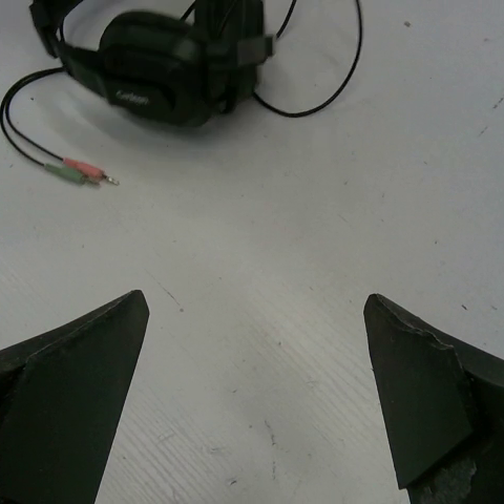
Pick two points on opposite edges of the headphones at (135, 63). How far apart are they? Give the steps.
Physical span ≈ 14.3 cm
Opposite edges: (62, 63), (263, 63)
Span in the image = 263 - 62 = 201 px
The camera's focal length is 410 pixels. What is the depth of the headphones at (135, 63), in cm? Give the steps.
Depth = focal length * physical span / span in the image = 410 * 14.3 / 201 = 29.2 cm
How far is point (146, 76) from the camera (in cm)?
27.3
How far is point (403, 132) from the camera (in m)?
0.34
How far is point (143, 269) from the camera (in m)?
0.30
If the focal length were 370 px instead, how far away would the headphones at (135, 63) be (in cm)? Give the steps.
Depth = focal length * physical span / span in the image = 370 * 14.3 / 201 = 26.3 cm
